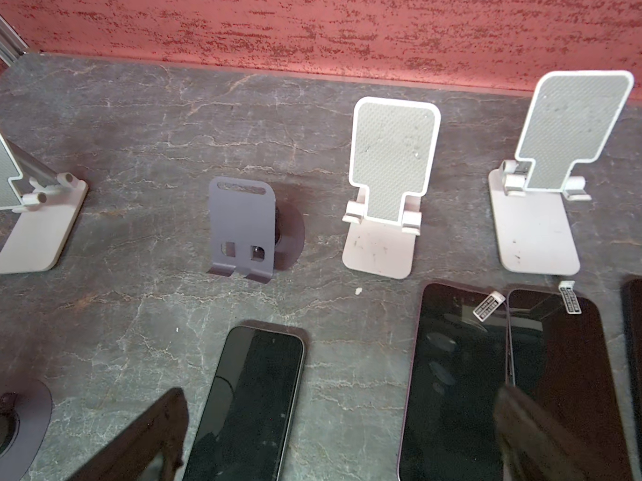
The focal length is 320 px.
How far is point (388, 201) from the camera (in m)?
0.27
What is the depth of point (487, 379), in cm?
24.2
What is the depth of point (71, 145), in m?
0.43
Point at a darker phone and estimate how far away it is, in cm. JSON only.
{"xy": [231, 477], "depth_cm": 22.8}
